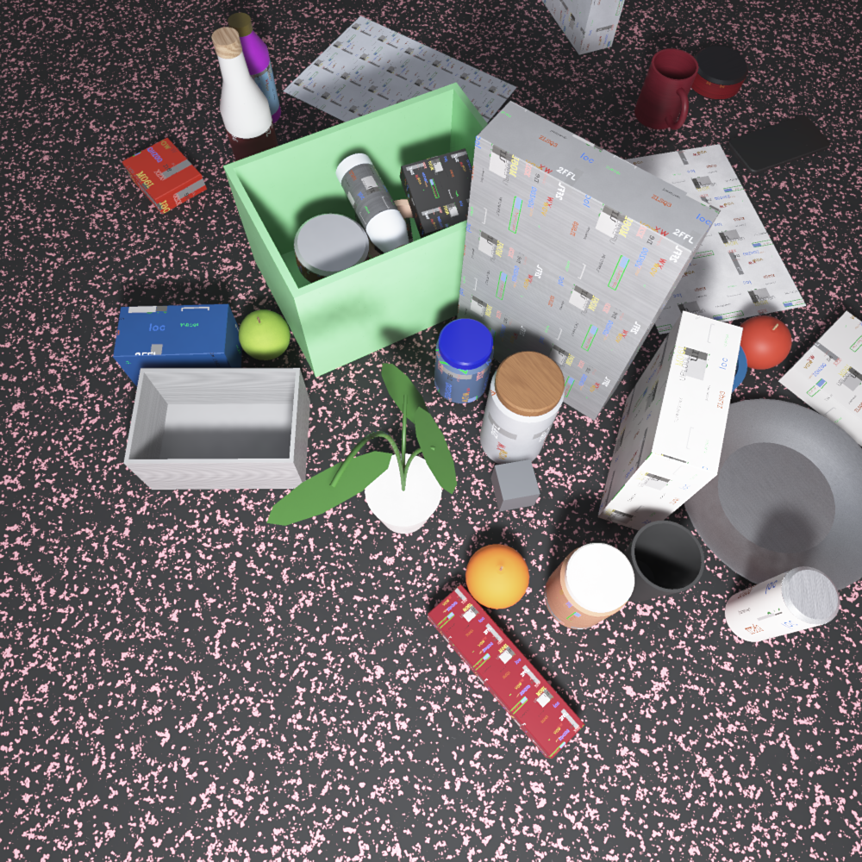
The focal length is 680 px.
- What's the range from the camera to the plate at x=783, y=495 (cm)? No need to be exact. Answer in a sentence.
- The distance from the camera to the plate at x=783, y=495 is 80 centimetres.
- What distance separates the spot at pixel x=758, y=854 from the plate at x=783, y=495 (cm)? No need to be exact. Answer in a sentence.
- Between the spot at pixel x=758, y=854 and the plate at x=783, y=495, the distance is 38 centimetres.
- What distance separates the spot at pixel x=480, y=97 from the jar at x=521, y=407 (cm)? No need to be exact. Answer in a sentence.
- The straight-line distance between the spot at pixel x=480, y=97 and the jar at x=521, y=407 is 63 centimetres.
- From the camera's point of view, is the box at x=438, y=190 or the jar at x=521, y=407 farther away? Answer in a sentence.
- Between the jar at x=521, y=407 and the box at x=438, y=190, the greater distance from the camera belongs to the box.
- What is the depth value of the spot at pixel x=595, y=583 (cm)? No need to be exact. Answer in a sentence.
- The distance between the lens and the spot at pixel x=595, y=583 is 64 centimetres.
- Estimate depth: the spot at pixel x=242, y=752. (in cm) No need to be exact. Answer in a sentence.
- The spot at pixel x=242, y=752 has a depth from the camera of 68 centimetres.
